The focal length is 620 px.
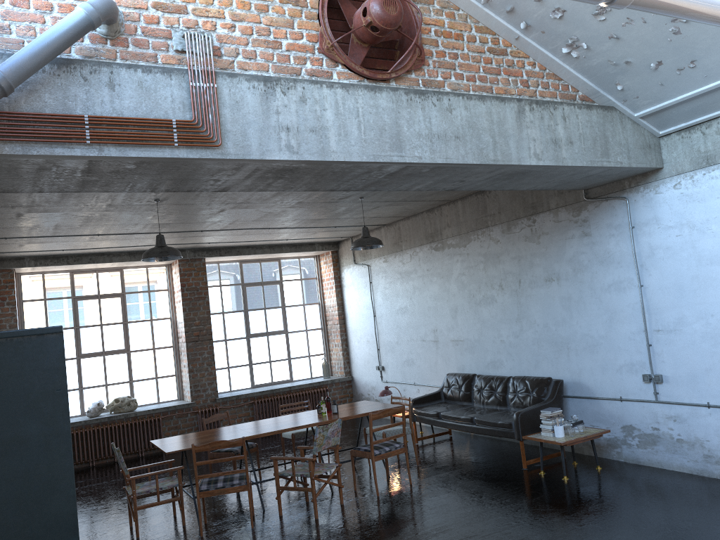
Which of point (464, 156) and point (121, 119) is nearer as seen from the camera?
point (121, 119)

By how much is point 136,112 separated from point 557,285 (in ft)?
20.0

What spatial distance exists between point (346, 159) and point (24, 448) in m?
3.05

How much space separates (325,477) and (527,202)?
4.67 meters

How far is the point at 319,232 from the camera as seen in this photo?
1241 centimetres

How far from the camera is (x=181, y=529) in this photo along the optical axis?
7.04 m

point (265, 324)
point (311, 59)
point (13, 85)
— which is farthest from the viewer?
point (265, 324)

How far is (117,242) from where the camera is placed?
10871mm

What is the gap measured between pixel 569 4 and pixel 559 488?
5018mm

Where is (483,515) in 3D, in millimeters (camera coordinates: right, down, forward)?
(1256, 2502, 6348)

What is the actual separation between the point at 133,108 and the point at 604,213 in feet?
18.9

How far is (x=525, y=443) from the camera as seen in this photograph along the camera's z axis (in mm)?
9254

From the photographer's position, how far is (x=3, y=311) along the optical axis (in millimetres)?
11075

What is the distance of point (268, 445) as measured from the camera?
1139 cm

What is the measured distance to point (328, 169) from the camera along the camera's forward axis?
5.31 metres

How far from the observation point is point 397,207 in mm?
10531

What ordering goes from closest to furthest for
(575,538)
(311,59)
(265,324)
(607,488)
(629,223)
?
(311,59)
(575,538)
(607,488)
(629,223)
(265,324)

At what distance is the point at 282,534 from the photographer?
647cm

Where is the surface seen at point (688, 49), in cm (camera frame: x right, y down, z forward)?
(300, -201, 569)

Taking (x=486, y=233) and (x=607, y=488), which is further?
(x=486, y=233)

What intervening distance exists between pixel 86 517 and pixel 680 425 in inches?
288

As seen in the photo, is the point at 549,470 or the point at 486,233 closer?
the point at 549,470

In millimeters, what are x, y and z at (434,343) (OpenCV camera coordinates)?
(1328, 1316, 11165)
